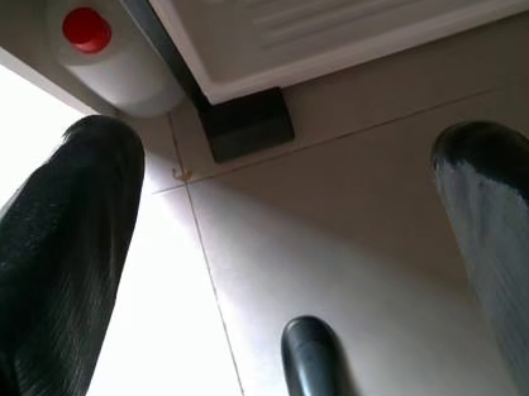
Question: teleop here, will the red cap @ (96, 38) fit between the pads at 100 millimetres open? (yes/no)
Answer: yes

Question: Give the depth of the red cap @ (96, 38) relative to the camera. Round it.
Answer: The red cap @ (96, 38) sits about 0.48 metres away.

